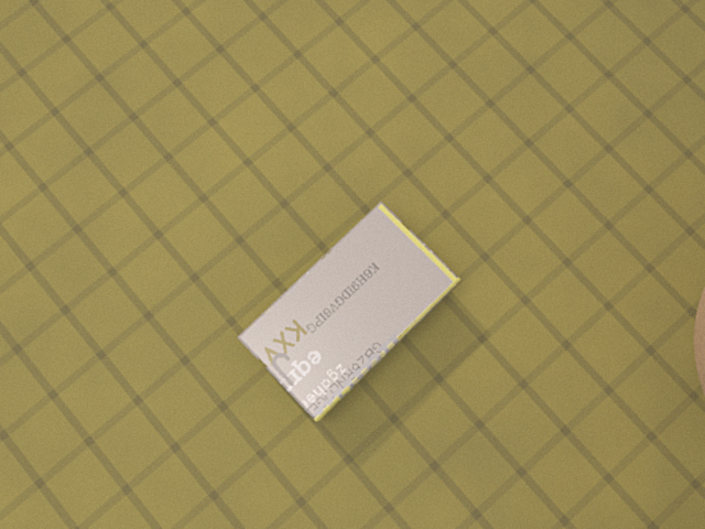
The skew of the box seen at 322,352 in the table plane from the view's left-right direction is 44 deg.
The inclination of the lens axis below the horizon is 79 deg.
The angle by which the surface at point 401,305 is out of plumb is 90 deg.
